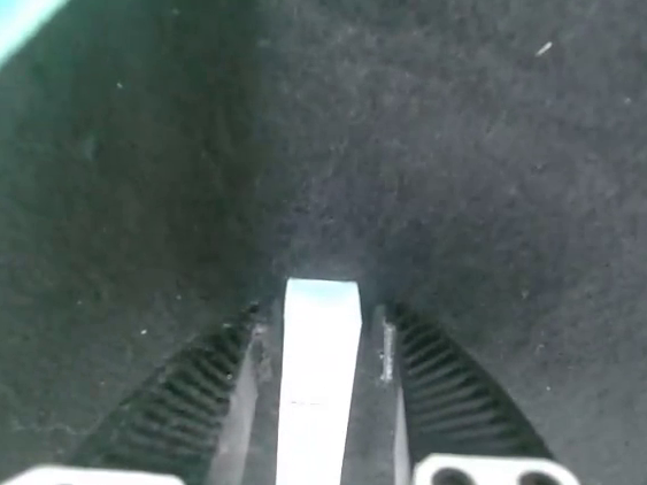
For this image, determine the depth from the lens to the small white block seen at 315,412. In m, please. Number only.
0.128
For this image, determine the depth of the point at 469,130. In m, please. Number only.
0.104
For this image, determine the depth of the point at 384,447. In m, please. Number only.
0.153
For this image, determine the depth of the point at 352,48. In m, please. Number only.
0.099
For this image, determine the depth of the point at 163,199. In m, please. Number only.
0.116
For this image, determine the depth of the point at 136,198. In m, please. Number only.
0.117
